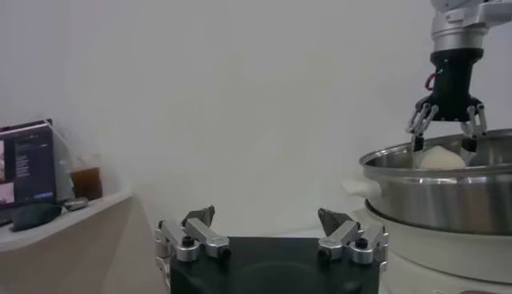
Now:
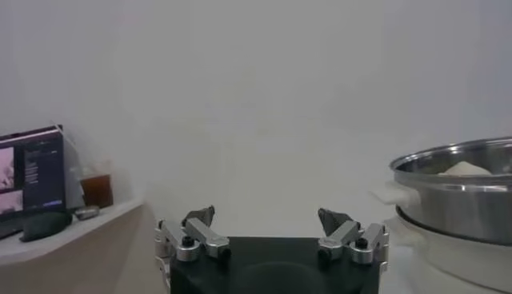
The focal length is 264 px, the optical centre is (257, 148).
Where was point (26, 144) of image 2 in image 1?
[16, 137]
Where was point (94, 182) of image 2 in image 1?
[83, 175]
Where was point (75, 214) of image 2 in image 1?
[64, 205]
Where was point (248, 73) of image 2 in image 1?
[233, 69]
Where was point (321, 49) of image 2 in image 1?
[304, 47]
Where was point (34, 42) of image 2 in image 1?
[22, 37]
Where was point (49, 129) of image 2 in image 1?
[38, 123]
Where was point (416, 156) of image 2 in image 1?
[386, 152]
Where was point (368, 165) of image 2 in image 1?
[348, 160]
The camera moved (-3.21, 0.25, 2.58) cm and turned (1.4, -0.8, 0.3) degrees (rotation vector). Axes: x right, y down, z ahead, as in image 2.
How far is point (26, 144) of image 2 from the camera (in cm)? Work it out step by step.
Match in image 1: (16, 137)
Lens distortion: small
With the camera's turn undone = (16, 137) rotated by (-1.4, 0.8, -0.3) degrees = (23, 145)
Parallax in x = 23 - 26 = -3 px, too small to triangulate
Depth by eye ≈ 72.4 cm
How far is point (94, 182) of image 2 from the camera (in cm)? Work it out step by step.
Match in image 1: (83, 175)
Lens distortion: small
With the camera's turn undone = (83, 175) rotated by (-1.4, 0.8, -0.3) degrees = (88, 182)
Parallax in x = 88 - 94 = -6 px, too small to triangulate
Depth by eye ≈ 66.6 cm
